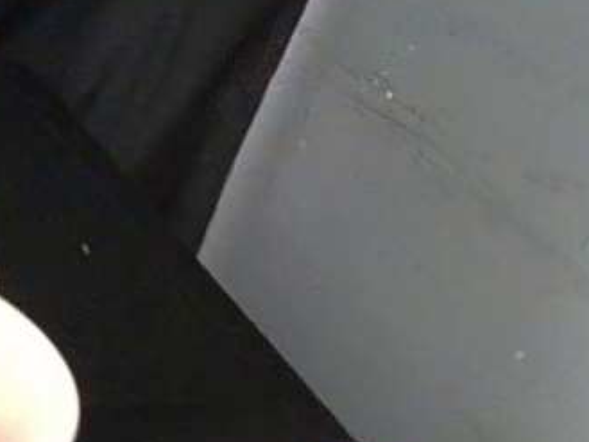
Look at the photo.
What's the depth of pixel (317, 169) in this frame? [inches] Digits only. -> 36.5
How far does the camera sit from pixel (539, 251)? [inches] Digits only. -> 27.9
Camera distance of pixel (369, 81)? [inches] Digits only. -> 35.2
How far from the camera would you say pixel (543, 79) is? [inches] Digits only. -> 29.1
